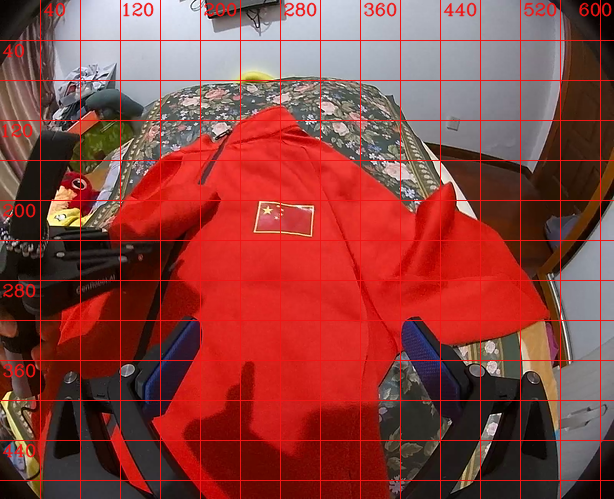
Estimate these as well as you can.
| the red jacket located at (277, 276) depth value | 200 mm |
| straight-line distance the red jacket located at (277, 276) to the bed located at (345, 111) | 419 mm |
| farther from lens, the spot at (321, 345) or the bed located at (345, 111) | the bed located at (345, 111) |
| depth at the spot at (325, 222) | 238 mm |
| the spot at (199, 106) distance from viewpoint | 510 mm |
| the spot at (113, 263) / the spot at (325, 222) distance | 194 mm |
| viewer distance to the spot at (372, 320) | 177 mm |
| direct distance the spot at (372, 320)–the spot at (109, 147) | 1824 mm |
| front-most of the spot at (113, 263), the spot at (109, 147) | the spot at (113, 263) |
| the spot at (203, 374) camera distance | 145 mm |
